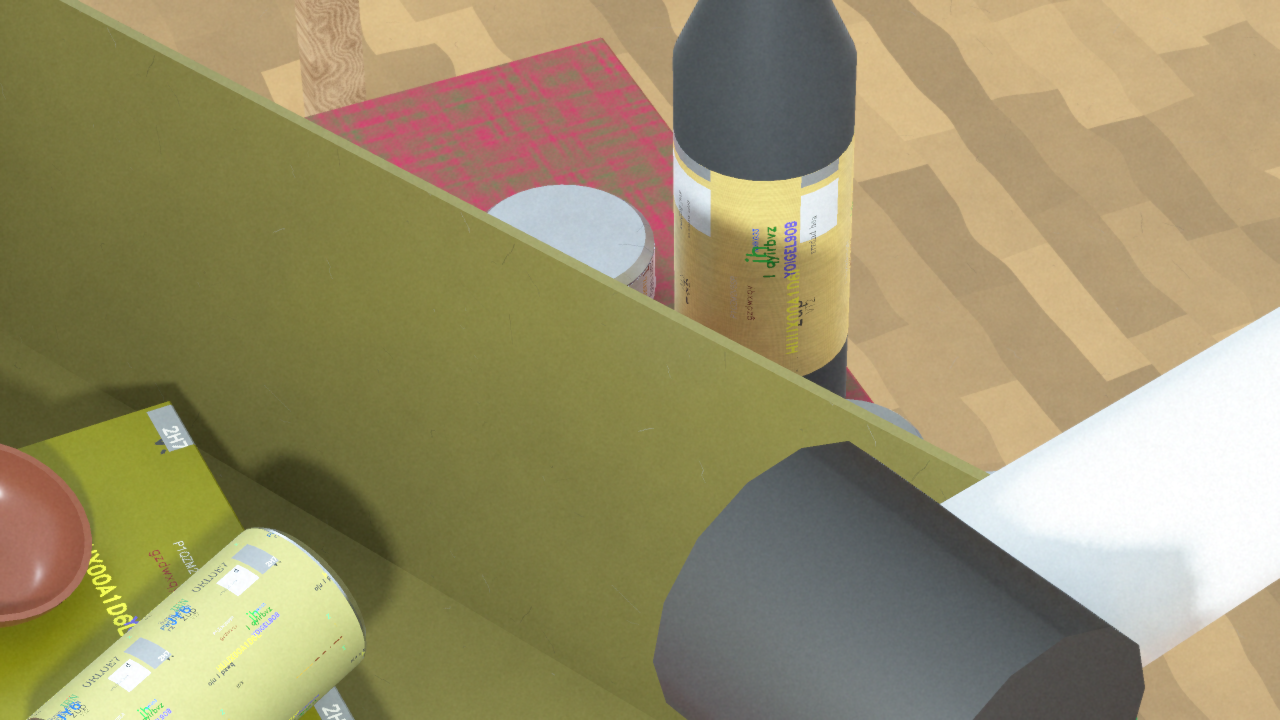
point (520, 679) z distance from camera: 1.45m
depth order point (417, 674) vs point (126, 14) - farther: point (126, 14)
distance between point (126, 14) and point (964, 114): 0.72m
